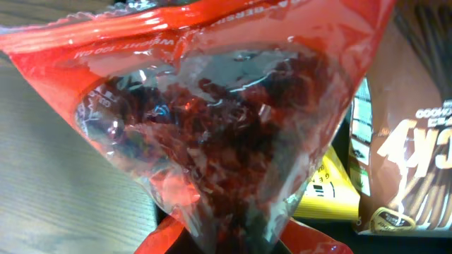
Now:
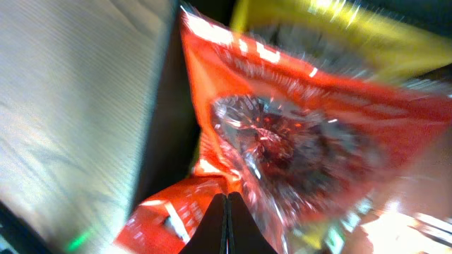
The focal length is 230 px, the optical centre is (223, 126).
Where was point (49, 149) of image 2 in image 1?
[51, 233]
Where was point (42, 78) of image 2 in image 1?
[13, 166]
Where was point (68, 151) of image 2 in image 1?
[69, 225]
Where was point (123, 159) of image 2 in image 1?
[127, 206]
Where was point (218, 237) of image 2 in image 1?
on the gripper
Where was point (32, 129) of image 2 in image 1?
[23, 222]
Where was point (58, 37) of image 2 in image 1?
[14, 117]
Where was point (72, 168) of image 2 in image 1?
[81, 242]
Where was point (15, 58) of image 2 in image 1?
out of view
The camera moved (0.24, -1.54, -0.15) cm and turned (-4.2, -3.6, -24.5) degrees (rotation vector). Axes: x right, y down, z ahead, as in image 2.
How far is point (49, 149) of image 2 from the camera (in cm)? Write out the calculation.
In image 1: (51, 233)
Lens distortion: small
Corrected for the turn = (51, 233) rotated by (4.2, 3.6, 24.5) degrees = (52, 137)
Shift in y = 137 - 149 = -12 px
Pixels from centre = 137 - 126 = 11 px
Depth = (focal length * move down - pixels from centre * move ahead) / shift = (230 * (-1.54) - 11 * (-0.15)) / (-12) = (-354.2 - (-1.65)) / (-12) = -352.55 / (-12) = 29.4 cm
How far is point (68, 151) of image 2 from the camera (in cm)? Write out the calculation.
In image 1: (69, 225)
Lens distortion: small
Corrected for the turn = (69, 225) rotated by (4.2, 3.6, 24.5) degrees = (69, 138)
Shift in y = 138 - 151 = -13 px
Pixels from centre = 138 - 126 = 12 px
Depth = (focal length * move down - pixels from centre * move ahead) / shift = (230 * (-1.54) - 12 * (-0.15)) / (-13) = (-354.2 - (-1.8)) / (-13) = -352.4 / (-13) = 27.1 cm
